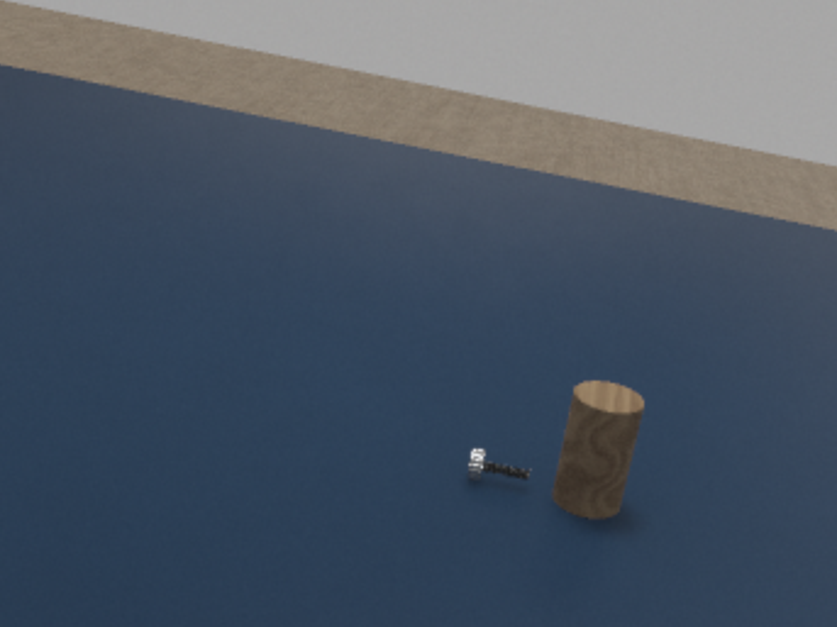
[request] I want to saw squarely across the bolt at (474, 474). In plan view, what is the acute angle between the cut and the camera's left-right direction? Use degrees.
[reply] 84°
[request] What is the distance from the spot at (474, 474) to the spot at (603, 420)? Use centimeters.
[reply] 9cm
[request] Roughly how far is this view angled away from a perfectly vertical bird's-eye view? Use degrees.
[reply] 69°
